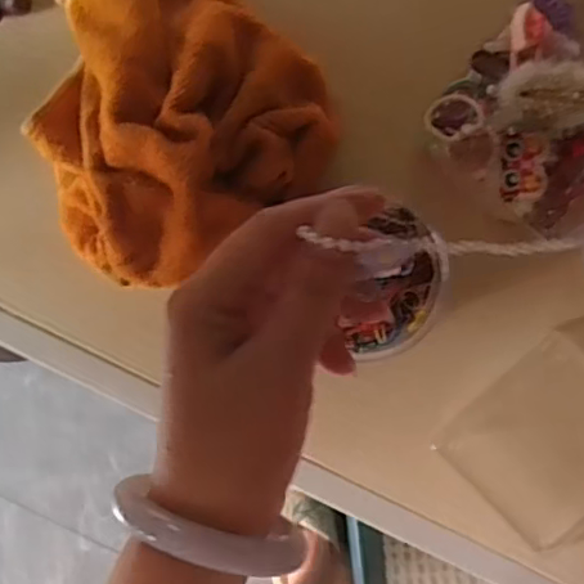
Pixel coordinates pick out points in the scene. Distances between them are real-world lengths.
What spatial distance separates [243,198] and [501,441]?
193 mm

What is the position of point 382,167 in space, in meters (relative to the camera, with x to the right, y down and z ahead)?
(0.064, -0.087, 0.522)

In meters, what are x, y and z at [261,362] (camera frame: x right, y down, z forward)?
(-0.010, 0.023, 0.236)

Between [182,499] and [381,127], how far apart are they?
0.352 m

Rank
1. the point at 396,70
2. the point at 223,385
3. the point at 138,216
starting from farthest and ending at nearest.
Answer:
the point at 396,70 → the point at 138,216 → the point at 223,385

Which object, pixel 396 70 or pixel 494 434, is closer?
pixel 494 434

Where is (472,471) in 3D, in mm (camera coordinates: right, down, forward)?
(101, 101, 403)

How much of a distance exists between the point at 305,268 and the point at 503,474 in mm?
226

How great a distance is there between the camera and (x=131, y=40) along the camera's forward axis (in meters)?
0.358

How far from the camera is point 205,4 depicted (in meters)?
0.368

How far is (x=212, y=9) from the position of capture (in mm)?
366

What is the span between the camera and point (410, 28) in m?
0.482

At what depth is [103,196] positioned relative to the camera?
0.352m

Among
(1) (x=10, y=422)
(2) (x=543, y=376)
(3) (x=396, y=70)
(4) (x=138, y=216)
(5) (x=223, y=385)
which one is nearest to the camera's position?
(5) (x=223, y=385)

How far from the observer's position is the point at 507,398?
39.9 cm

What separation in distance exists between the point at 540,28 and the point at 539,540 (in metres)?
0.271

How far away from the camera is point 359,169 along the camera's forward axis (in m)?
0.522

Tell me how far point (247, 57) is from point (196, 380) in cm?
19.6

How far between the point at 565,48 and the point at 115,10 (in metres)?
0.223

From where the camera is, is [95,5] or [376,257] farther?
[95,5]

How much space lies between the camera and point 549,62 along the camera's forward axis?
14.44 inches

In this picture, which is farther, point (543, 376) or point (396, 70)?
point (396, 70)

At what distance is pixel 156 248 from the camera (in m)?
0.360
